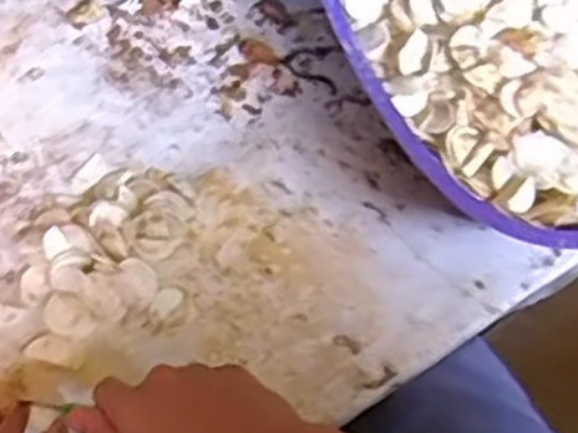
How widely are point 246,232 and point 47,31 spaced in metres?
0.213

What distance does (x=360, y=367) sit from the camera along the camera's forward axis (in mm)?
586

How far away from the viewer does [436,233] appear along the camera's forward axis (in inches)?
24.88

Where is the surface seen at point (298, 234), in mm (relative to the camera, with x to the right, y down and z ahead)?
(3, 12, 615)

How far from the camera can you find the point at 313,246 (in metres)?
0.613

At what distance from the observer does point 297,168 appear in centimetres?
63.2

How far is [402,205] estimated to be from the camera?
63.8 centimetres

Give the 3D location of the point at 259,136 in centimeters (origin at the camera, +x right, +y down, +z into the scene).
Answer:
(-2.4, -5.6, 63.6)

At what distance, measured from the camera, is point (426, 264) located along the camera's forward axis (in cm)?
62.2

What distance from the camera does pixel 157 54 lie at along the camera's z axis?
65.3 centimetres

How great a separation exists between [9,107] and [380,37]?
258 mm

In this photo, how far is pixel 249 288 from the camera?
59.2 centimetres

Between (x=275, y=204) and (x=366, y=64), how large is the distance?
109 millimetres

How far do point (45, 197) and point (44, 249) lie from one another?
4.9cm

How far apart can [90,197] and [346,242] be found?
0.574 feet

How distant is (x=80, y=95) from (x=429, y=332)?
11.35 inches

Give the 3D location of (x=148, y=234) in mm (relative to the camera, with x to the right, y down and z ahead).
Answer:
(-90, 11, 563)

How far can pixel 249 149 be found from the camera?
63.1 centimetres
